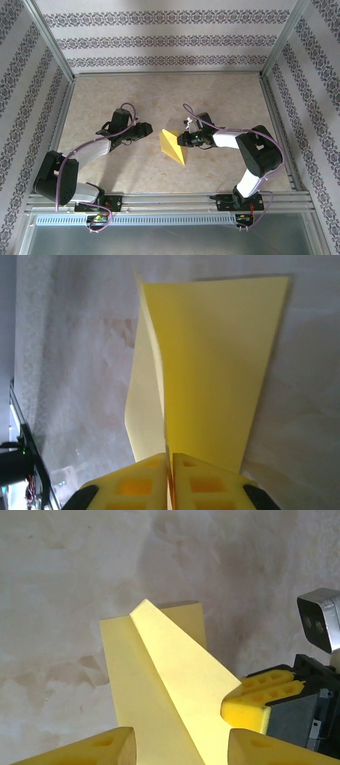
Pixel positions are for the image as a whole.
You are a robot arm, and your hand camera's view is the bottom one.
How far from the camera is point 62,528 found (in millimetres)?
171

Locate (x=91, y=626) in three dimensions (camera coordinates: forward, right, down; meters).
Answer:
(0.183, -0.048, -0.007)

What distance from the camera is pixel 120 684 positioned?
7.76 inches

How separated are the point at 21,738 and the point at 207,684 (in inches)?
4.96

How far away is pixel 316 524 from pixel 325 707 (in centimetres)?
35.6

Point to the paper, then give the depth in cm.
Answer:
[162, 692], 22.1 cm

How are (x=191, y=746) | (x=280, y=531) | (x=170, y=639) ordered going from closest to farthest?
1. (x=170, y=639)
2. (x=191, y=746)
3. (x=280, y=531)

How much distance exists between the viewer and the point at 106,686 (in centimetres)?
19.0

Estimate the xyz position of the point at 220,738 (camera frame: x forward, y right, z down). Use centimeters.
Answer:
(23.8, 4.1, 8.2)

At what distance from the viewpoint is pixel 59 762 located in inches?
2.85

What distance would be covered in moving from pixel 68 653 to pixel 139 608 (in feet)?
0.174

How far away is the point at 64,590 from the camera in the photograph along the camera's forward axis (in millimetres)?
172

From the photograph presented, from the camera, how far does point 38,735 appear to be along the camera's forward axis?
16.1 cm

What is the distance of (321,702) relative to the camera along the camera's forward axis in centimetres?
20.9

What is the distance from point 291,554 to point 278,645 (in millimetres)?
128

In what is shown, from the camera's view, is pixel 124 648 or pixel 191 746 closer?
pixel 124 648

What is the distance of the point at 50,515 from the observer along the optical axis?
166mm

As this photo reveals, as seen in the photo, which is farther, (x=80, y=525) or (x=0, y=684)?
(x=80, y=525)
